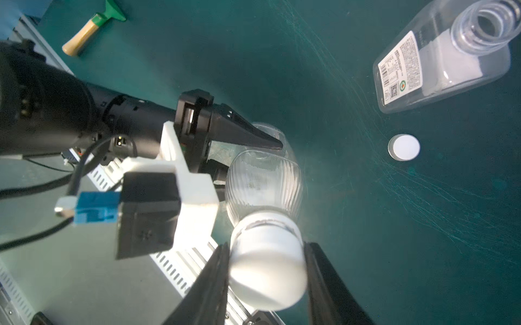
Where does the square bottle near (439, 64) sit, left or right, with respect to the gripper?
Right.
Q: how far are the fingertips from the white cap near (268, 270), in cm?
Roughly 1.0 cm.
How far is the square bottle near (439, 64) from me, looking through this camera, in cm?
Roughly 17.3 cm.
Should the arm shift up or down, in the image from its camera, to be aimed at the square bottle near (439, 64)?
Up.
